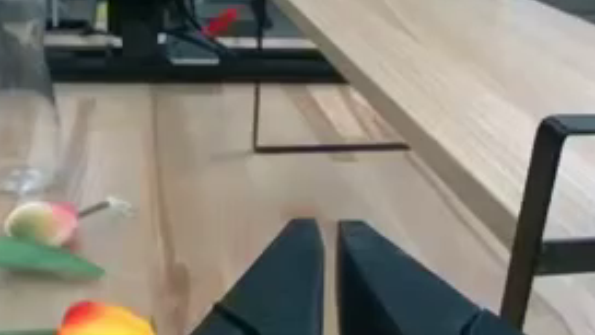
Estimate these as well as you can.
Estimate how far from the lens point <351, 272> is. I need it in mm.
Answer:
92mm
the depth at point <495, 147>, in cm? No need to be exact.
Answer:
26cm
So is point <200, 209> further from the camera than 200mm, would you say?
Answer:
yes
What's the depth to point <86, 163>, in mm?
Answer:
552mm
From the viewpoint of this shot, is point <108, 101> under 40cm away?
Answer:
no
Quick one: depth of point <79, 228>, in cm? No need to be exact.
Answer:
46cm
